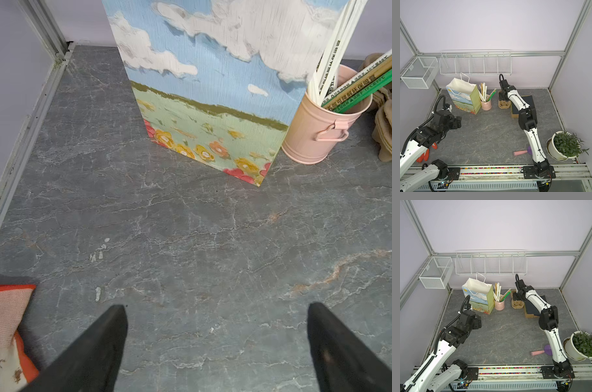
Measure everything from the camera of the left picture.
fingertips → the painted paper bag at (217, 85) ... 20.6 centimeters
